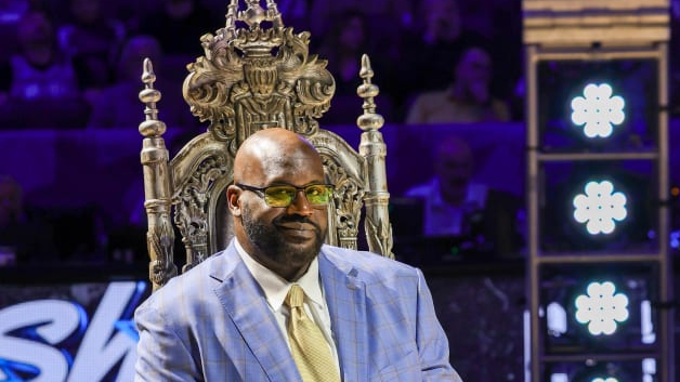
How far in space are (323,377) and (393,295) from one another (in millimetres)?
343

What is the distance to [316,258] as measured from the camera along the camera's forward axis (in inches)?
233

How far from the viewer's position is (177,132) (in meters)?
11.7

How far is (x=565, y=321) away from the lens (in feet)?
32.0

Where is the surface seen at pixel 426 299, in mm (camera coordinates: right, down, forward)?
(198, 249, 5998)

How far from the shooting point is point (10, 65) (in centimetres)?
1413

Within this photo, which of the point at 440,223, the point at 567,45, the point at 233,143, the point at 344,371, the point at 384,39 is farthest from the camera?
the point at 384,39

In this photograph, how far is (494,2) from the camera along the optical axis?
15411 mm

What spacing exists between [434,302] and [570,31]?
1.32 m

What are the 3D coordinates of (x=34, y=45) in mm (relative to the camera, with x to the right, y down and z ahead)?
(-1640, -778, 13987)

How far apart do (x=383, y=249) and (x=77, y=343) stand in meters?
2.80

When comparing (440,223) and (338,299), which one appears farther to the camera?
(440,223)

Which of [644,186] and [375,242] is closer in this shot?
[375,242]

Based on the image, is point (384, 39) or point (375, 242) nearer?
point (375, 242)

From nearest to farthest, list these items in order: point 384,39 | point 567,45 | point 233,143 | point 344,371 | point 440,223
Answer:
point 344,371 < point 233,143 < point 567,45 < point 440,223 < point 384,39

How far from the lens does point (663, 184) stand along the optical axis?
9.46m

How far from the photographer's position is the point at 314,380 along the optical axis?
18.7 ft

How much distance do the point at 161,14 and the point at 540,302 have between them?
5088mm

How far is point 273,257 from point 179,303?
25cm

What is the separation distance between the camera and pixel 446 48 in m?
14.0

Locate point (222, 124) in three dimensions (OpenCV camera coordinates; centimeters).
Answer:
(-32, -18, 702)

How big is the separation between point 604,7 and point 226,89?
2.69m

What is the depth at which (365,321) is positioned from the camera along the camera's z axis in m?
5.82
